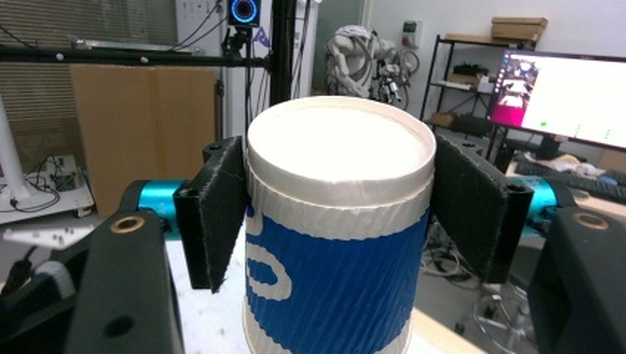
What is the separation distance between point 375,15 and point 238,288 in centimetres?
368.9

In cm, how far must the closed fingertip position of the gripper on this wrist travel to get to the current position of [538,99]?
175.7

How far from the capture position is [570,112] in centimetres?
140.9

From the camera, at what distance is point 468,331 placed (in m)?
1.613

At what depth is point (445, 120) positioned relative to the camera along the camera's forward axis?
3.019 m

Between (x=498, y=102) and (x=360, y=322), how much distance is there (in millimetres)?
1814

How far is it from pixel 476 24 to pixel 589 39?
868mm

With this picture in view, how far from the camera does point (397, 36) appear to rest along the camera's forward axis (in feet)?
11.469

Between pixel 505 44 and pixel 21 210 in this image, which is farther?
pixel 505 44

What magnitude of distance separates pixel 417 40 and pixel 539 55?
80.91 inches

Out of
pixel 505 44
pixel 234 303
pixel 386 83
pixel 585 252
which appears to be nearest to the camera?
pixel 585 252

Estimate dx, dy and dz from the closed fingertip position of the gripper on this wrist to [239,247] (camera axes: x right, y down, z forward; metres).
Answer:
(-0.183, 0.163, 0.655)

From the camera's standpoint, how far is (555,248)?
0.212 feet

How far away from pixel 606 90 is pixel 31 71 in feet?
10.425

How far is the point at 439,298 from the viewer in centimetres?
180.2

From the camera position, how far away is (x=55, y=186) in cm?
200.0

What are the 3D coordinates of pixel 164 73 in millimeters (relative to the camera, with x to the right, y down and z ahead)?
(-855, -598, 1843)

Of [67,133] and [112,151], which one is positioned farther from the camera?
[67,133]

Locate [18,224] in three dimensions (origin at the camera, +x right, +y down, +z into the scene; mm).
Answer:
(-1693, 279, 1833)

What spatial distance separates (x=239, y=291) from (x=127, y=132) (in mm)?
1599

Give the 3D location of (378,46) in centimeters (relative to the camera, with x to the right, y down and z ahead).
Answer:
(63.8, -126.1, 310.3)

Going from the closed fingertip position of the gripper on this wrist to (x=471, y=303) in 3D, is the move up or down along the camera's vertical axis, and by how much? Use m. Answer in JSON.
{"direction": "down", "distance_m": 0.709}

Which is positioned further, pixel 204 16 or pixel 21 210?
pixel 204 16

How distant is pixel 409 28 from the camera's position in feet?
10.826

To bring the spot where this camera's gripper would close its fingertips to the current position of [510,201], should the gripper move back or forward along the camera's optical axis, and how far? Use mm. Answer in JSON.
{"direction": "back", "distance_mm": 43}

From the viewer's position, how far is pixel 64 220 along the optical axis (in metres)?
1.919

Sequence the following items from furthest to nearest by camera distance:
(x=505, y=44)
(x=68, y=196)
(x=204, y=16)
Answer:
(x=505, y=44), (x=204, y=16), (x=68, y=196)
